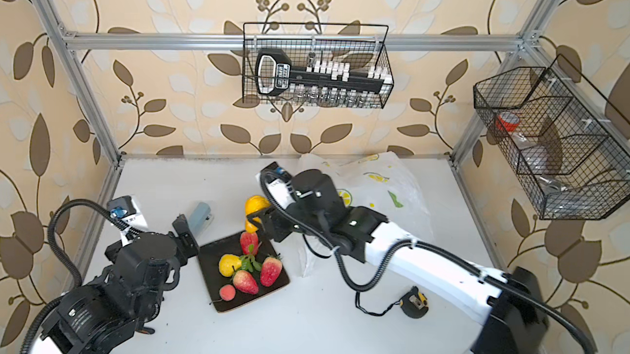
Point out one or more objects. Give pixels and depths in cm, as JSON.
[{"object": "pink fake peach", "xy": [228, 292], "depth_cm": 88.6}, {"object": "red cap plastic bottle", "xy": [530, 151], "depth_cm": 71.3}, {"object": "black tool set in basket", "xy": [275, 75], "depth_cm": 86.1}]
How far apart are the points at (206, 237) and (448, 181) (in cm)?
80.1
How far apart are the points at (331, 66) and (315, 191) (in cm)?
38.9
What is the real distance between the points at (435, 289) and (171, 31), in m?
0.843
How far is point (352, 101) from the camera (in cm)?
89.8
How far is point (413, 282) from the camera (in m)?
0.529
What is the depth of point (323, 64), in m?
0.825
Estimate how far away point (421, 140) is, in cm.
120.8
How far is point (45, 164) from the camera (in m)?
0.912
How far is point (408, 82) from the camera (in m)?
1.041
